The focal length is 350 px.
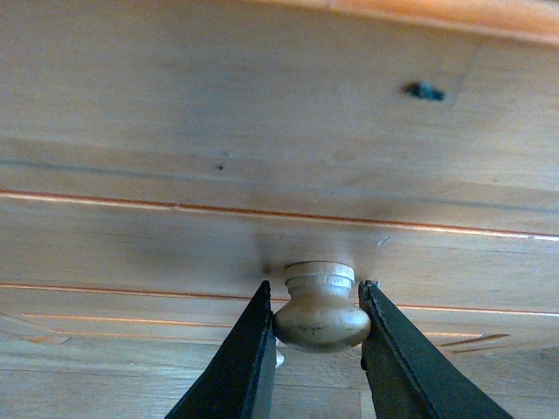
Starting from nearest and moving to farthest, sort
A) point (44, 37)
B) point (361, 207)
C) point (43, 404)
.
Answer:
1. point (44, 37)
2. point (361, 207)
3. point (43, 404)

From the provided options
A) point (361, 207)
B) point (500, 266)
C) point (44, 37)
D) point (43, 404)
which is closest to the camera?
point (44, 37)

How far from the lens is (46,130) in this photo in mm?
46

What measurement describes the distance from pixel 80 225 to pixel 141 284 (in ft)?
0.143

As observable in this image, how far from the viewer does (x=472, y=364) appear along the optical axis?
0.407 meters

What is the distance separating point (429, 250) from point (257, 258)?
40 mm

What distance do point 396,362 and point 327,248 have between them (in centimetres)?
2.7

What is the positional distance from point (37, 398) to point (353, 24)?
447 mm

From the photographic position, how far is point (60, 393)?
1.141ft

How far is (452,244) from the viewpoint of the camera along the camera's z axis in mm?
73

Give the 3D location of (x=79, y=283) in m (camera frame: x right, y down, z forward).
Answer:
(-0.061, 0.021, 0.105)

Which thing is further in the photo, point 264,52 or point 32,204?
point 32,204

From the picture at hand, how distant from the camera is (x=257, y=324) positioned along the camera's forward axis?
79mm

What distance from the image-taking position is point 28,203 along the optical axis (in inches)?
2.40

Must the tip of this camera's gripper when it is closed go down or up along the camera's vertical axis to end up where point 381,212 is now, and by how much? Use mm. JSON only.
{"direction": "up", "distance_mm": 23}

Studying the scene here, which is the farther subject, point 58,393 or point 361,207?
point 58,393

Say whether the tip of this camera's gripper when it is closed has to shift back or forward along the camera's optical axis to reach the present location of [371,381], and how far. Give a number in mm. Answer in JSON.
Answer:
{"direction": "back", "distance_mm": 25}

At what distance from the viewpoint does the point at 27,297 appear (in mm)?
125

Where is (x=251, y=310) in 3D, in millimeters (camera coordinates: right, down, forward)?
(-7, 23, 84)

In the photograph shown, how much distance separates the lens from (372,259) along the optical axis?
8.4 cm

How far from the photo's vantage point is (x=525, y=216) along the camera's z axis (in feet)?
0.203

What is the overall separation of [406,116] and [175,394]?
396mm

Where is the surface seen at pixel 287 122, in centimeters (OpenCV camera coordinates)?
(0.1, -1.1, 4.3)

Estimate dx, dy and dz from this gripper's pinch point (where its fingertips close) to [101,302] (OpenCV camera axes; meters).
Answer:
(-0.076, 0.011, 0.031)

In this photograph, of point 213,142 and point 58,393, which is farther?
point 58,393

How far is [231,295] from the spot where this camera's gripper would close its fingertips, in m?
0.029
